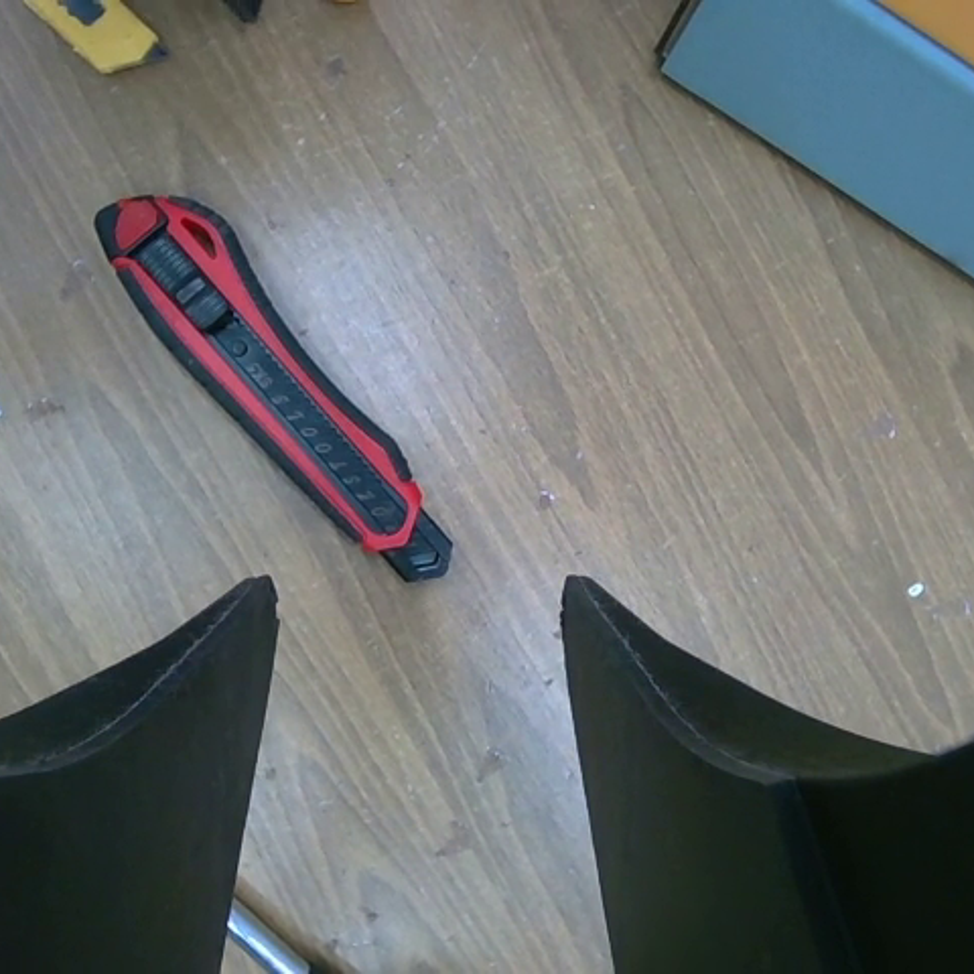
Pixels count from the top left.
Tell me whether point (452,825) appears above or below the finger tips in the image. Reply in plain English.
In the image, point (452,825) is below the finger tips.
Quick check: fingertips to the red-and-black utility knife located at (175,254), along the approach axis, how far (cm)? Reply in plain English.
Projected onto the approach axis, the distance from the fingertips to the red-and-black utility knife located at (175,254) comes to 14.1 cm.
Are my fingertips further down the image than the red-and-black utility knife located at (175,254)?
Yes.
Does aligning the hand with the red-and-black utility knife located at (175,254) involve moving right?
no
